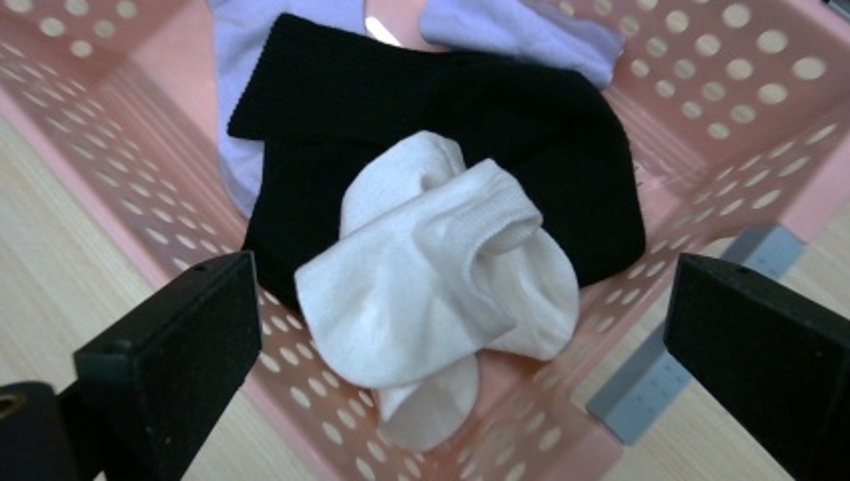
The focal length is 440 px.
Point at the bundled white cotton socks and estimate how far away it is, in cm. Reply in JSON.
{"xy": [448, 271], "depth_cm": 14.7}
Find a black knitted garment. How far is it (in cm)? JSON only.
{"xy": [421, 111], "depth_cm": 19.2}
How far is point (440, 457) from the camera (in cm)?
17.9
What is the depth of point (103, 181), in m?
0.150
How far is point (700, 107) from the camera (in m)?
0.191
